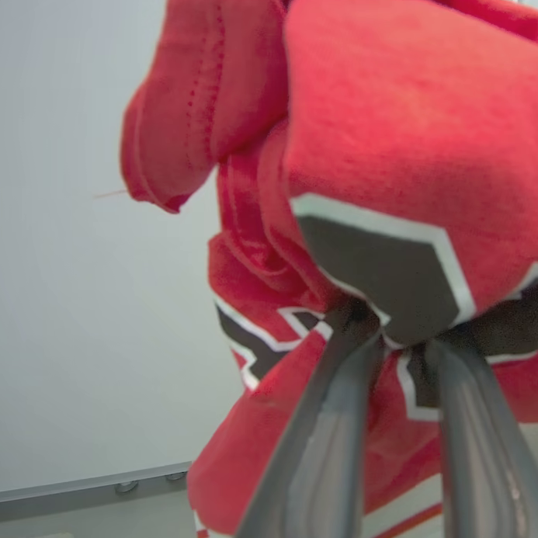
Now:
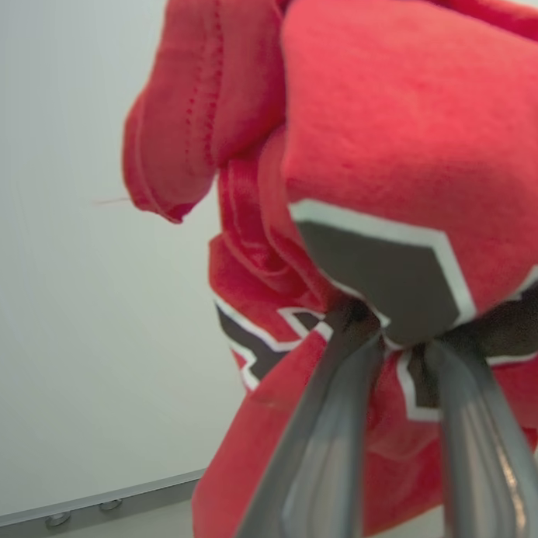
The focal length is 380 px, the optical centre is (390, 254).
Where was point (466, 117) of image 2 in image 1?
moved
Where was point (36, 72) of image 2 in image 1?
[103, 27]
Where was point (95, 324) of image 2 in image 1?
[162, 297]
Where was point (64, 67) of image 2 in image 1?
[131, 21]
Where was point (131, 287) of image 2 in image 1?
[198, 260]
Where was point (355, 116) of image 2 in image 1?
moved
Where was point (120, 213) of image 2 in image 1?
hidden
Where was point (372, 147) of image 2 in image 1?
moved
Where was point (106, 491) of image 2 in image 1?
[171, 463]
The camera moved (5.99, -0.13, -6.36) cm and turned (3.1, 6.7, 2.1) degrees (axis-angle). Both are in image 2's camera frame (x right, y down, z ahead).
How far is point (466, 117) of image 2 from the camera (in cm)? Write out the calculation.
In image 1: it moved, so can't triangulate
Depth by eye ≈ 6.5 cm
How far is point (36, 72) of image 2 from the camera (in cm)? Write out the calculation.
In image 1: (103, 27)
Lens distortion: too large to triangulate
Depth by eye ≈ 51.3 cm
